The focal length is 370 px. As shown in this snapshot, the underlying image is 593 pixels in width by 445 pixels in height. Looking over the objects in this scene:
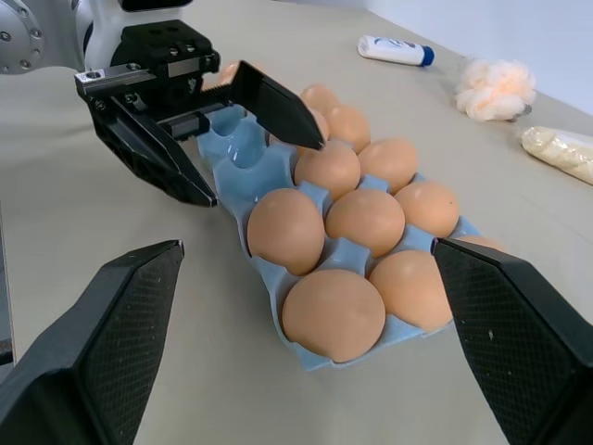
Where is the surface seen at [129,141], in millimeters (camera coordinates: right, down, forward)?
(-73, -35, 167)

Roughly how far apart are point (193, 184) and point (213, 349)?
7.9 centimetres

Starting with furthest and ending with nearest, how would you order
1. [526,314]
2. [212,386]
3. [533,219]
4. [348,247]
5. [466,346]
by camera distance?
1. [533,219]
2. [348,247]
3. [212,386]
4. [466,346]
5. [526,314]

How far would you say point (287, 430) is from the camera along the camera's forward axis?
0.498 ft

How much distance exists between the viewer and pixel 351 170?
236 mm

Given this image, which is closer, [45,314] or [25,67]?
[45,314]

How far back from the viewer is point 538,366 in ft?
0.20

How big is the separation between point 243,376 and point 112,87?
0.14 metres

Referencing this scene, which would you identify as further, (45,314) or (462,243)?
(45,314)

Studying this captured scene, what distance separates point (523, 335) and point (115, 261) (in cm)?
8.2

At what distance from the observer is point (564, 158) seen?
391 millimetres

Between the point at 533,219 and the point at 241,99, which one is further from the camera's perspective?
the point at 533,219

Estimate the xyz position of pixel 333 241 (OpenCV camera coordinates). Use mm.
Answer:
(24, 13, 208)

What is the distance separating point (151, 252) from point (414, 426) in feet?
0.47

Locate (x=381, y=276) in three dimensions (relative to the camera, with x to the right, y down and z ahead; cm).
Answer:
(4.7, 3.1, 19.1)

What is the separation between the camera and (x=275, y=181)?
0.776 ft

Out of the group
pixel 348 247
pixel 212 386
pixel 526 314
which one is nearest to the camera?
pixel 526 314

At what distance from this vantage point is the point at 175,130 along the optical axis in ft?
0.67

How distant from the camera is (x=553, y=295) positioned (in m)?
0.07

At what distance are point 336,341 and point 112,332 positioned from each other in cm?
11.3

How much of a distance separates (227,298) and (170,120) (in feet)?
0.33

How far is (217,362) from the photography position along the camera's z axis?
0.555ft

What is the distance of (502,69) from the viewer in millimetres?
463
